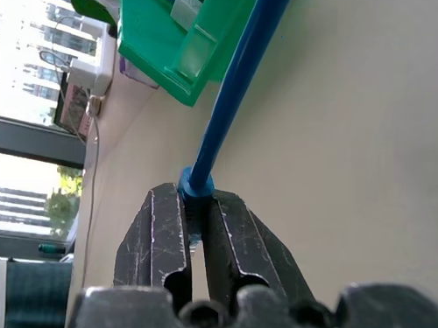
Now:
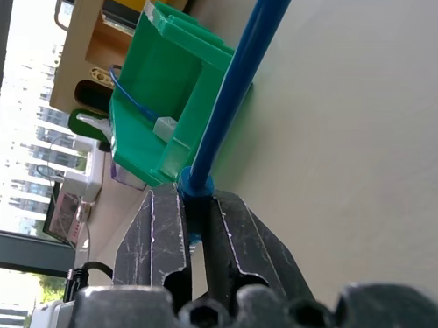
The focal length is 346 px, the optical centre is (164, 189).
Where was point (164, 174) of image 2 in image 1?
[180, 74]
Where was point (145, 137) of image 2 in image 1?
[161, 23]
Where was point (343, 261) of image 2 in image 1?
[415, 227]
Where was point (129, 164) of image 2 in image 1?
[138, 58]
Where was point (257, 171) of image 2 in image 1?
[302, 81]
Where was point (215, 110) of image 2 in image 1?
on the gripper
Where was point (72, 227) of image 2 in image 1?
[83, 120]
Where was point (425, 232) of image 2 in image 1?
out of view
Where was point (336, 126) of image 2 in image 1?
out of view
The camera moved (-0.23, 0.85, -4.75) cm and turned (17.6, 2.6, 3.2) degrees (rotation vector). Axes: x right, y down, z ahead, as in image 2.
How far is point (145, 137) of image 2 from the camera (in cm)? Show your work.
Same point in image 1: (161, 23)
Lens distortion: small
Without the rotation = (161, 23) rotated by (-17.6, -2.6, -3.2) degrees = (141, 141)
Disparity in x = 141 − 145 = -4 px, too small to triangulate
Depth by eye ≈ 34.8 cm
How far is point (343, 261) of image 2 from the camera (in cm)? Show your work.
Same point in image 1: (415, 227)
Lens distortion: too large to triangulate
Depth by eye ≈ 15.3 cm
